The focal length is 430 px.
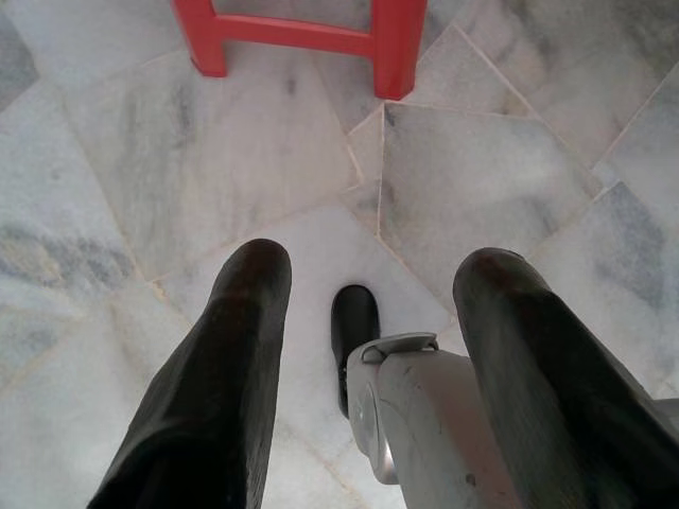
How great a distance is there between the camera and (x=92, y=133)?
26.60 inches

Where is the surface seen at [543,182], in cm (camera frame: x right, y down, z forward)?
(31.7, -11.5, 68.0)

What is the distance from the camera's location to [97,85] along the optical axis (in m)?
0.680

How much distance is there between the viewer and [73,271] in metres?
0.664

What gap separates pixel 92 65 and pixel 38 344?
0.441m

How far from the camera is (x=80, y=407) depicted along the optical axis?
0.654 m

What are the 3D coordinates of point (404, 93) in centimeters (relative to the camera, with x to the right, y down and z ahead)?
(9.7, -25.2, 67.2)

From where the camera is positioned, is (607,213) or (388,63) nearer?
(388,63)

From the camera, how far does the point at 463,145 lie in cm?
68.1

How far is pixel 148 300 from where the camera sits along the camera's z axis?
661 millimetres

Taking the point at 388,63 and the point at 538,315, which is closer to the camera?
the point at 538,315

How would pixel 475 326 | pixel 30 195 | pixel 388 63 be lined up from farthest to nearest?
pixel 30 195 → pixel 388 63 → pixel 475 326

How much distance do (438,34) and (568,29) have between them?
0.691 feet

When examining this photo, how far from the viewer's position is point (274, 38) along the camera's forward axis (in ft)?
1.835

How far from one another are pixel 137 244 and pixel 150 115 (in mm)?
204

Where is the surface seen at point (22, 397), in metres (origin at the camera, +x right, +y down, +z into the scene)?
(-0.482, 0.213, 0.655)

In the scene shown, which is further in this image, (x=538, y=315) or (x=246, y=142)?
(x=246, y=142)

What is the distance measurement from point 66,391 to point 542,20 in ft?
3.099

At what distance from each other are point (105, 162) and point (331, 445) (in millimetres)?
556

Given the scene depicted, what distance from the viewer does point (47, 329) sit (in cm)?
66.0

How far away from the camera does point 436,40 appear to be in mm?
689

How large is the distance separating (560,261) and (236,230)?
0.505m

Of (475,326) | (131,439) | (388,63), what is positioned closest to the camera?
(131,439)
